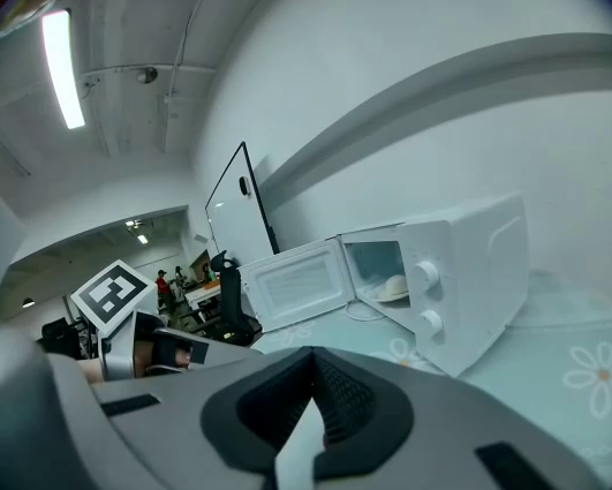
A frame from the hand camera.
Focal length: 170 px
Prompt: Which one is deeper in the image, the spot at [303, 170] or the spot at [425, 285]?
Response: The spot at [303, 170]

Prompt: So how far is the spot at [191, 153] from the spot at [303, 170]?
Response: 248.5 cm

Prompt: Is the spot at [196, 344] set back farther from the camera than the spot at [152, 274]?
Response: No

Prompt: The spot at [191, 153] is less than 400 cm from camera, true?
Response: Yes

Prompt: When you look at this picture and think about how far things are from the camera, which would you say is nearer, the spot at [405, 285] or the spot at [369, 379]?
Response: The spot at [369, 379]

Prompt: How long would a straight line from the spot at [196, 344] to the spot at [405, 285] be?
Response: 47.2 cm

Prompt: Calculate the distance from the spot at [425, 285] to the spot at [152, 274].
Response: 586.6 cm

